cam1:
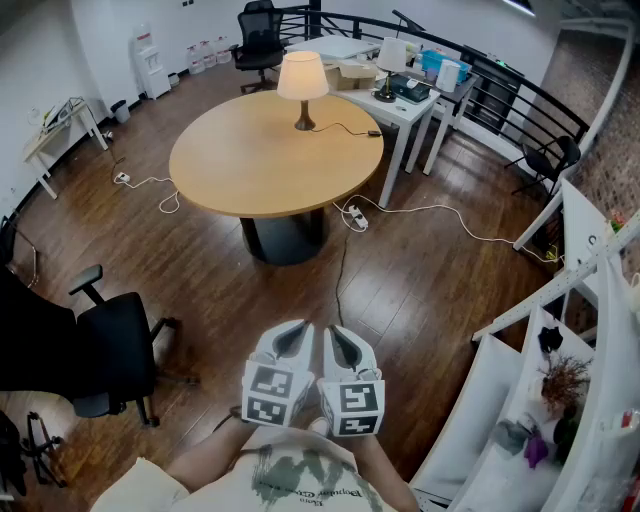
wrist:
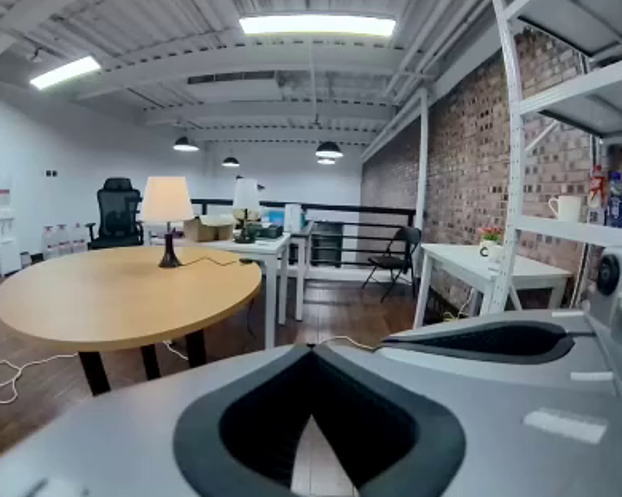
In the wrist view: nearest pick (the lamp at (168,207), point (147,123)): the lamp at (168,207)
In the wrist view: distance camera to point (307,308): 2.34 m
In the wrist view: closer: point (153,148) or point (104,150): point (104,150)
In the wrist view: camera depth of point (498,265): 1.08 m
